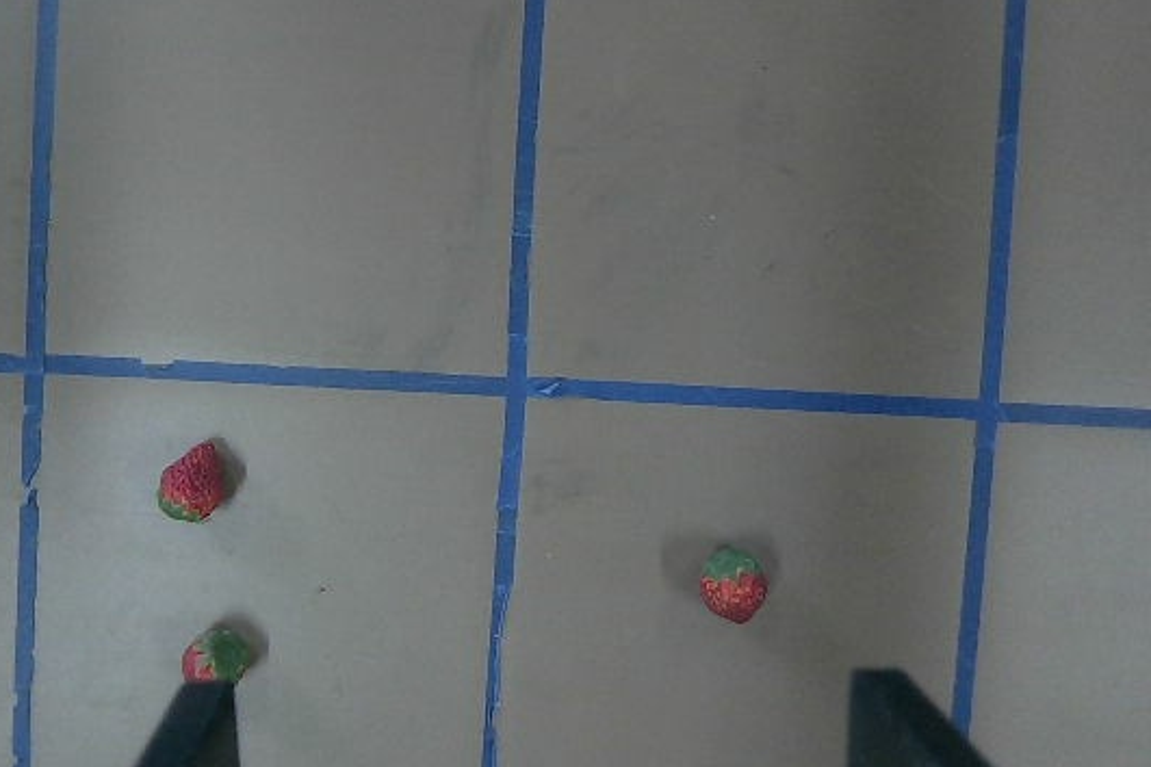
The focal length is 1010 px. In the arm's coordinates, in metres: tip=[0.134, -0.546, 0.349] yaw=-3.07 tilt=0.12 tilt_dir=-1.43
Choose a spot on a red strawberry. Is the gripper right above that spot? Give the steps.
Red strawberry: pixel (733, 577)
Going straight down, the gripper lands at: (499, 461)
Gap right in the picture ≈ 0.110 m
Gap up in the picture ≈ -0.055 m
Picture right, in the arm's axes = (cos(yaw), sin(yaw)) = (cos(-3.07), sin(-3.07)) = (-0.997, -0.072)
Picture up, in the arm's axes = (-sin(yaw), cos(yaw)) = (0.072, -0.997)
Move = gap right × picture right + gap up × picture up = 0.110 × (-0.997, -0.072) + (-0.055) × (0.072, -0.997) = (-0.114, 0.047) m
Target = tip + move = (0.134, -0.546) + (-0.114, 0.047) = (0.020, -0.499) m
Length of the move = √((-0.114)² + 0.047²) = 0.123 m
Lined up (within 0.02 m)? 0.123 ≥ 0.02, so no
